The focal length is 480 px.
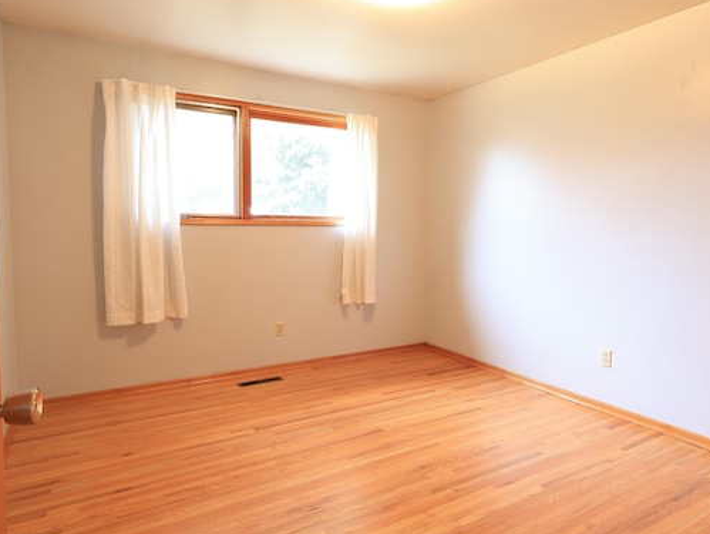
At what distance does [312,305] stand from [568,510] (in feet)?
8.66

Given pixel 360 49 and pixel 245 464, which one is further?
pixel 360 49

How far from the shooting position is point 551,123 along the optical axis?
3.40 m

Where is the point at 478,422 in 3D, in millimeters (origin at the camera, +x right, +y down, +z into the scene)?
(766, 954, 2941)

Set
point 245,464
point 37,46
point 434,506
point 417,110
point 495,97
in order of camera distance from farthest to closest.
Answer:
point 417,110 → point 495,97 → point 37,46 → point 245,464 → point 434,506

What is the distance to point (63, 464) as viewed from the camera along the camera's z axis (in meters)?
2.46

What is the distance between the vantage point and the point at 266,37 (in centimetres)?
316

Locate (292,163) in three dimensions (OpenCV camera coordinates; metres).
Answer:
(-0.52, -0.88, 4.12)

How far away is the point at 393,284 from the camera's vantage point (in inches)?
182

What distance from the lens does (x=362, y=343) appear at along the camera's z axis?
449 cm

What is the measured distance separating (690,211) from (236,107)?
10.4 feet

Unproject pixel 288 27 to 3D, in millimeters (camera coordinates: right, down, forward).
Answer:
(-406, -1471, 2992)

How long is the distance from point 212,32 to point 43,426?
8.51ft

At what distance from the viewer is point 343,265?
424 centimetres

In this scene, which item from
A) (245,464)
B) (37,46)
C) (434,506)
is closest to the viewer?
(434,506)

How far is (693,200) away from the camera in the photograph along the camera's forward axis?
2.59 m

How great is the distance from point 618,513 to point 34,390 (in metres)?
2.15

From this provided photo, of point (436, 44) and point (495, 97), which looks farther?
point (495, 97)

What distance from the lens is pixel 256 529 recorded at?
1.91 meters

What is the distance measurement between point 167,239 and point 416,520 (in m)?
2.55

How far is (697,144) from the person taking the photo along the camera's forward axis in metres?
2.56

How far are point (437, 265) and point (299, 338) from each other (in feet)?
4.91

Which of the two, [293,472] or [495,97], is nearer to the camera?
[293,472]
